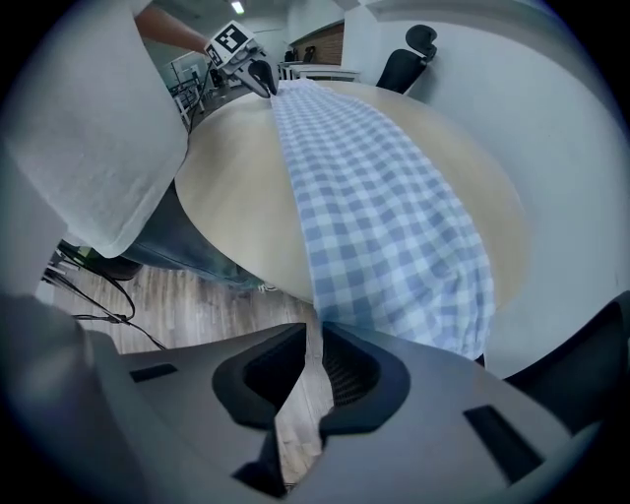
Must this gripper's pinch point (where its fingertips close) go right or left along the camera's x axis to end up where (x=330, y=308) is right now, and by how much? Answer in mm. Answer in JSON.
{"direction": "right", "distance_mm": 22}

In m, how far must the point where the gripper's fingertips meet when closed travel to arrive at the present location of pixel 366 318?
0.052

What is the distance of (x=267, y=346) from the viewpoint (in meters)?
0.073

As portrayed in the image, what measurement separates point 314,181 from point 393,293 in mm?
135

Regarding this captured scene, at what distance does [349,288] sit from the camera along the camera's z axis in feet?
0.383

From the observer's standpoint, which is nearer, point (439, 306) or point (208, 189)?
point (439, 306)

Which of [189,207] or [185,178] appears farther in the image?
[185,178]

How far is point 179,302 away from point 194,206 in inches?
53.08

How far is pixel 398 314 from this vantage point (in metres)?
0.107

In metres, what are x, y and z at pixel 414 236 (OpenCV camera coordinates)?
(0.098, -0.012, 0.124)

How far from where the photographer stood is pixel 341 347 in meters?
0.079

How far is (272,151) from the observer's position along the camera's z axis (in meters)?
0.198

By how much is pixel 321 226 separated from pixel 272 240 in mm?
47

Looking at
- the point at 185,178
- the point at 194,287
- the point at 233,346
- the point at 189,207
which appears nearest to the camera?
the point at 233,346

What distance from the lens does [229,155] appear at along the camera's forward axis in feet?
0.671

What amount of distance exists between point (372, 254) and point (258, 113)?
0.413 metres

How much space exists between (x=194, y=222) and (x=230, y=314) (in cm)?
100.9

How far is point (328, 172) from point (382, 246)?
4.02 inches

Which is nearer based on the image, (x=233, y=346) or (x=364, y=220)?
(x=233, y=346)

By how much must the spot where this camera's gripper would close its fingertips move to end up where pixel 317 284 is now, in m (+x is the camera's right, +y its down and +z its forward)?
(0.012, -0.024, 0.014)

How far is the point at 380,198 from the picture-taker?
0.145m

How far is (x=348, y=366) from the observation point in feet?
0.235

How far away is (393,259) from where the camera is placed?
120 mm

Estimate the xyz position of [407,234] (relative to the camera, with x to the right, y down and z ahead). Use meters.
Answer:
(0.090, -0.014, 0.125)

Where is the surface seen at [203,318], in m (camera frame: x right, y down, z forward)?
(-0.805, 0.518, 0.920)

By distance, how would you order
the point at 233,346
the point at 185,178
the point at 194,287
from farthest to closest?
the point at 194,287 → the point at 185,178 → the point at 233,346

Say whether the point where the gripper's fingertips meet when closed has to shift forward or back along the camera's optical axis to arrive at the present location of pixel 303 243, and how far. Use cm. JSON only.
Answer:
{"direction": "forward", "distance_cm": 2.5}
